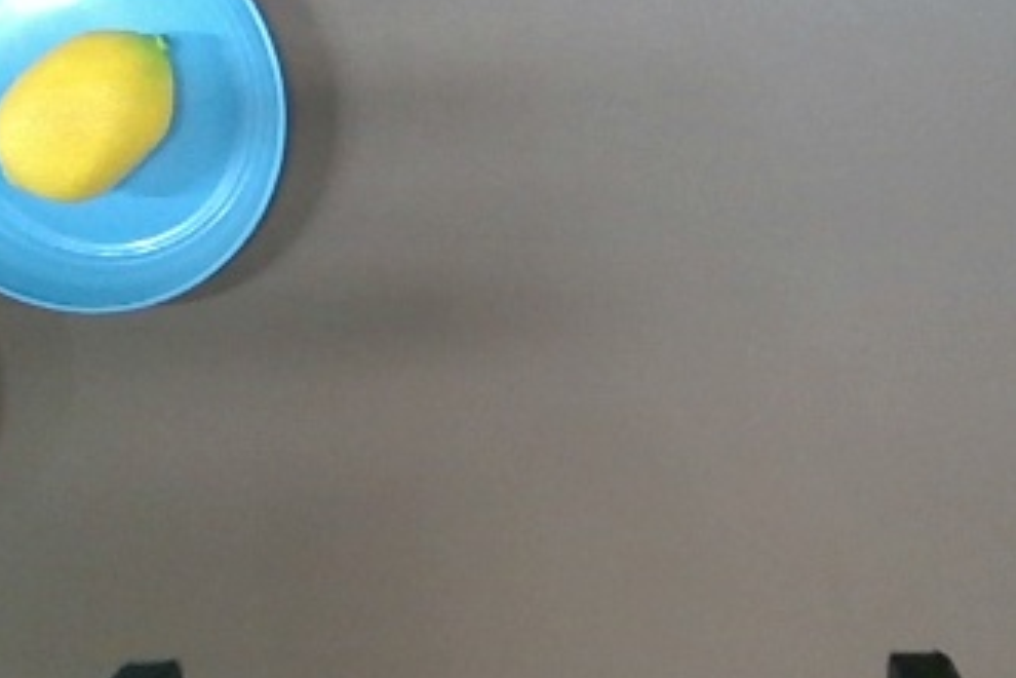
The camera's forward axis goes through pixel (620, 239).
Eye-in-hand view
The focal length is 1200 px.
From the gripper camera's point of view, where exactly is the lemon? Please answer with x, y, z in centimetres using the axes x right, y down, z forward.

(-23.1, -5.2, 50.9)

